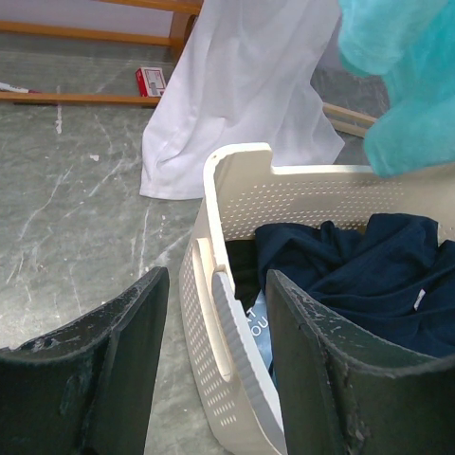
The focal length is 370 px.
Relative to the end effector, the teal cloth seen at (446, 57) falls on the right.
The approach depth from the fingertips to the teal cloth is about 22 cm.
Relative to the gripper, the basket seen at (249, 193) is on the right.
In camera coordinates, the basket has a depth of 40 cm.
